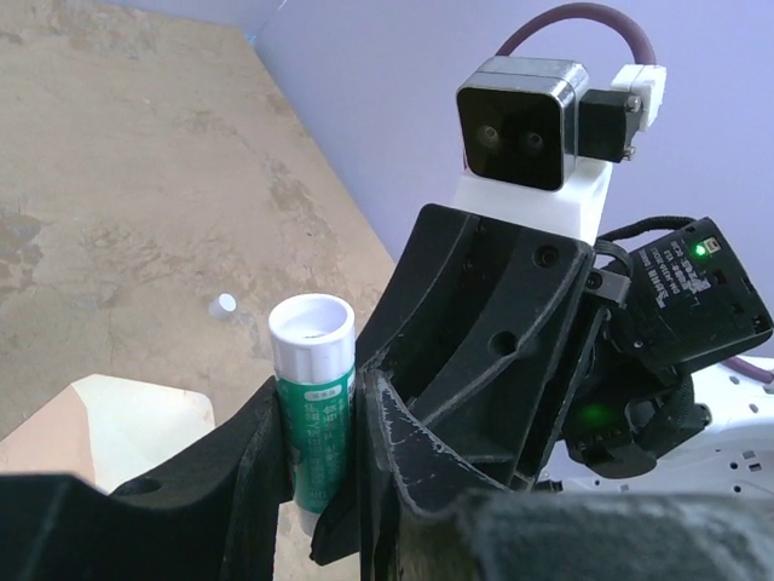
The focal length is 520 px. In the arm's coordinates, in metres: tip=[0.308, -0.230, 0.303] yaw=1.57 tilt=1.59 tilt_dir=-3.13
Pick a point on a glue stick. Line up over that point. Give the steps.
Glue stick: pixel (311, 363)
Going straight down, the gripper lands: below the image
Gap right in the image ≈ -0.021 m
Gap up in the image ≈ -0.015 m (measured parallel to the ground, though from here the point appears above the landing spot)
Image right, in the arm's axes = (cos(yaw), sin(yaw)) = (cos(1.57), sin(1.57)) = (0.001, 1.000)
Image up, in the arm's axes = (-sin(yaw), cos(yaw)) = (-1.000, 0.001)
Move = gap right × image right + gap up × image up = -0.021 × (0.001, 1.000) + (-0.015) × (-1.000, 0.001) = (0.015, -0.021) m
New position = tip + move = (0.308, -0.230) + (0.015, -0.021) = (0.323, -0.251) m
Distance to move = √(0.015² + (-0.021)²) = 0.026 m
Lined up already (within 0.02 m)? 0.026 ≥ 0.02, so no
